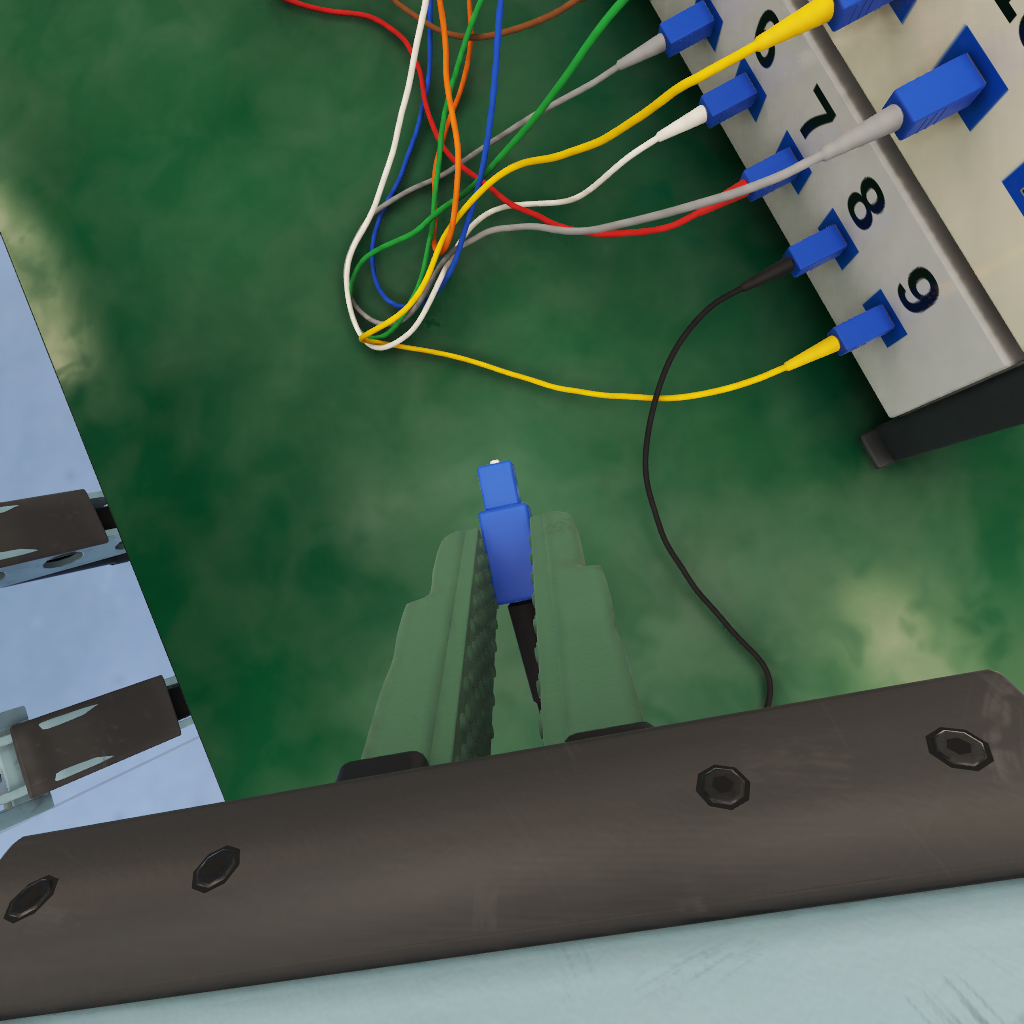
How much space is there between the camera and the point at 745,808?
0.05 meters

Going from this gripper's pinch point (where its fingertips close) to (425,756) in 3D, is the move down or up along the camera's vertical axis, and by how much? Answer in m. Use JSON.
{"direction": "down", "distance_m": 0.023}

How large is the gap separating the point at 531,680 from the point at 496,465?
0.179 feet

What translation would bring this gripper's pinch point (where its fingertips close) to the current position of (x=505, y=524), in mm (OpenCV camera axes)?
(-2, -8, -4)

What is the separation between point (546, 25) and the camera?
1.241 feet

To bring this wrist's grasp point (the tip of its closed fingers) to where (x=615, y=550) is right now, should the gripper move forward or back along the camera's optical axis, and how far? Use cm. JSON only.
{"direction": "forward", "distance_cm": 19.7}

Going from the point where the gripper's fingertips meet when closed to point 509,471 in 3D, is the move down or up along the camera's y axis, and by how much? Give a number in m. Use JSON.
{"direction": "up", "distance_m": 0.021}

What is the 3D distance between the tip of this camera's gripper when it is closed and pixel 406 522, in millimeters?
223

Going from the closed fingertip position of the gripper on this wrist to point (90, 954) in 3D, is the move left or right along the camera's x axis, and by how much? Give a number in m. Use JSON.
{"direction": "left", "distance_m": 0.039}

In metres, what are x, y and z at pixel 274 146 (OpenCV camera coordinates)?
(-0.157, -0.242, 0.394)

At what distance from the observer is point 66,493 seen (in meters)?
0.62

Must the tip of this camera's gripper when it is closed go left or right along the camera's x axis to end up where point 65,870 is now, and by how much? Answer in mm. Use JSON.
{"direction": "left", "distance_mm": 48}

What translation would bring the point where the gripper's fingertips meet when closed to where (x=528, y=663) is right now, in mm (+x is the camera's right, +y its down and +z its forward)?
(4, 27, -5)

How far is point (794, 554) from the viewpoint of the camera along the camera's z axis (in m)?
0.34

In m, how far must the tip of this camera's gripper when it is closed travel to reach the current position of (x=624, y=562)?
0.21

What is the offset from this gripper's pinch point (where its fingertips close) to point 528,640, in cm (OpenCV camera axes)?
(0.4, 2.1, -0.5)

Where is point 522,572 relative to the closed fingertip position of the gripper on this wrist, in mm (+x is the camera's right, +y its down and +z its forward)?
(2, 4, -5)

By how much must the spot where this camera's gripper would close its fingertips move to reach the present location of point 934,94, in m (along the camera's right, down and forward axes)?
(0.130, -0.140, 0.031)
